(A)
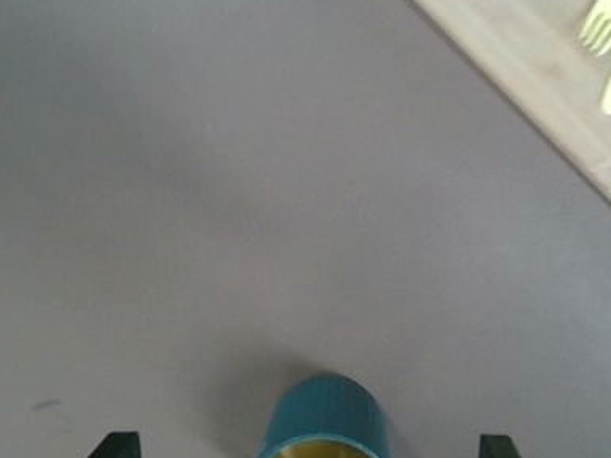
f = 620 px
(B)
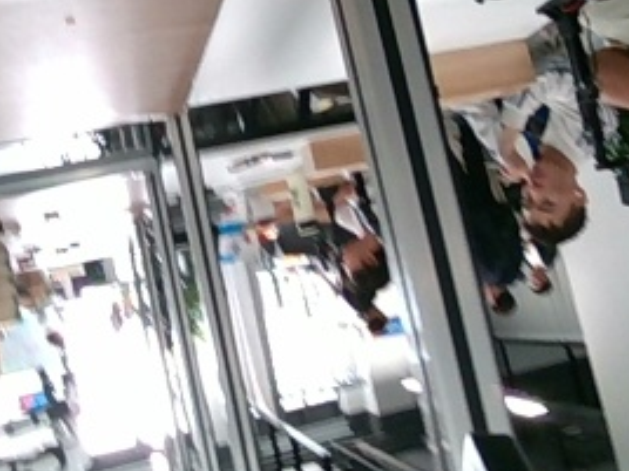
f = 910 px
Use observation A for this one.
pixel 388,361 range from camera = 16 inches
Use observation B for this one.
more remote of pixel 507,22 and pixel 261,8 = Pixel 507,22
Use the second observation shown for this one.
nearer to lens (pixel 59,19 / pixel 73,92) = Pixel 59,19
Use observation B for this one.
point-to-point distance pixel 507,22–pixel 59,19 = 36 inches
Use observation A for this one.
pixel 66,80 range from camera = 16 inches
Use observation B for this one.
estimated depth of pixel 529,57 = 75 inches
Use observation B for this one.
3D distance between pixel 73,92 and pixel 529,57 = 38 inches
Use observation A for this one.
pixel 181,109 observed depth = 16 inches
